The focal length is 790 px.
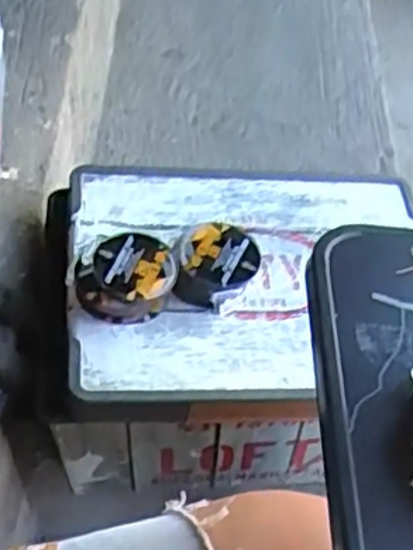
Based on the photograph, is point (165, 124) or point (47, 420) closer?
point (47, 420)

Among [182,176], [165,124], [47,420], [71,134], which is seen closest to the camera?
[47,420]

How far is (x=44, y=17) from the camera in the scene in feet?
3.31

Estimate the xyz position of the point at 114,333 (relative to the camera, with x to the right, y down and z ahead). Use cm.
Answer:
(-8.3, 5.3, 71.0)

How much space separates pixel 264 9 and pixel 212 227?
763 mm

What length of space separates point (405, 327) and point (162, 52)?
1.05m

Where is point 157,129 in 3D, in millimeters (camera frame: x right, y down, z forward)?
(-73, -211, 1184)

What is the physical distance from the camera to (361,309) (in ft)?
1.21

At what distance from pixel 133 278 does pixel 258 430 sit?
0.606 feet

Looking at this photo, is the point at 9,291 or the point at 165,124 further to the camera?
the point at 165,124

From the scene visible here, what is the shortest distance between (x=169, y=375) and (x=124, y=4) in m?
0.82

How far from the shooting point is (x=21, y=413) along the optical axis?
2.242 ft

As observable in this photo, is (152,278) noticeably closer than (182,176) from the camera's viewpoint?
Yes

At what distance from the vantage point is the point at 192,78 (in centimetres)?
127.3

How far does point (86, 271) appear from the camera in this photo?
70.8 centimetres

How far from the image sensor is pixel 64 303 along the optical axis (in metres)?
0.73

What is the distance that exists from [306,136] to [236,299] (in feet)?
1.76

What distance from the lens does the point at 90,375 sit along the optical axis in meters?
0.67

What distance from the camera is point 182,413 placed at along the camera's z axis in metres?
0.67

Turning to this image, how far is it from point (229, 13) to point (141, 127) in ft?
1.14

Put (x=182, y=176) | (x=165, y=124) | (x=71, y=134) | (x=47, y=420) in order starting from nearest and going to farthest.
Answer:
(x=47, y=420)
(x=182, y=176)
(x=71, y=134)
(x=165, y=124)

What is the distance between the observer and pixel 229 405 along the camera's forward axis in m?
0.68

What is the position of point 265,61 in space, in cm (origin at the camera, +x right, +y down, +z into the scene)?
(9.4, -33.6, 130.1)
